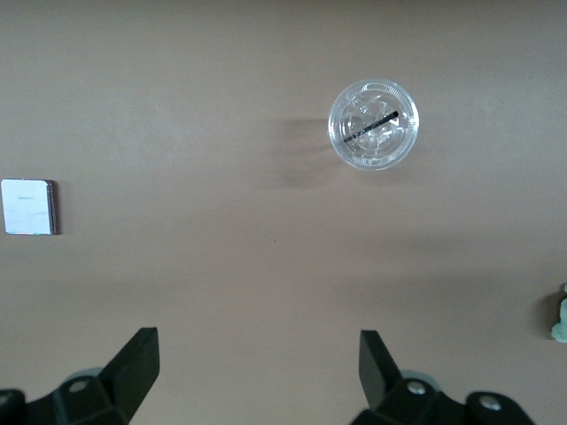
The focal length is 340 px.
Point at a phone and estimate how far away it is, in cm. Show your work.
Pixel: (30, 207)
Opposite edges: (28, 179), (28, 235)
Size in pixels = 235 - 179 = 56 px
Real size ~ 8.9 cm
Depth = focal length * real size / size in pixels = 340 * 8.9 / 56 = 54.0 cm
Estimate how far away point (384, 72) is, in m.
0.498
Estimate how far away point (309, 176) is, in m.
0.523
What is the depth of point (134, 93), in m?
0.513
